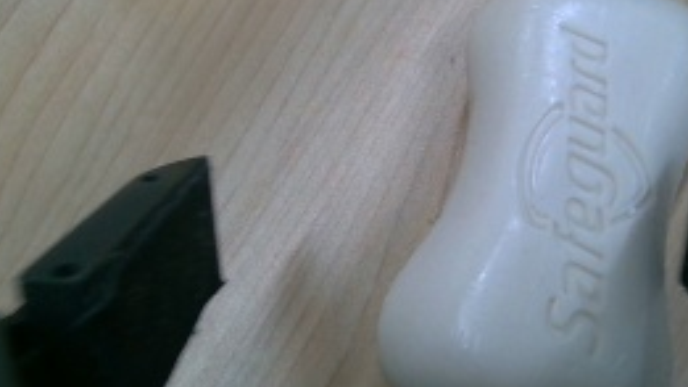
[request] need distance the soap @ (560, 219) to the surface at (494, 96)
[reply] 2.7 centimetres
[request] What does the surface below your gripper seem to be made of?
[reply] Light-coloured wood
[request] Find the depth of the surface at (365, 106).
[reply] 13.4 centimetres
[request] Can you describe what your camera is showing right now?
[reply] A white bar of Safeguard soap lies on a pale wood-grain surface, with a black gripper finger at the left.
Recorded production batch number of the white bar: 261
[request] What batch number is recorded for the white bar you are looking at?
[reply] The white bar's recorded batch number is 261.
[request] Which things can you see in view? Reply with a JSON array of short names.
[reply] ["white bar of soap", "wood-grain surface", "black gripper finger"]
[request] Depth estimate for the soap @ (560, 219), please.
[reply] 9.6 centimetres
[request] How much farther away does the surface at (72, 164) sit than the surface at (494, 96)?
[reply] 3.5 centimetres
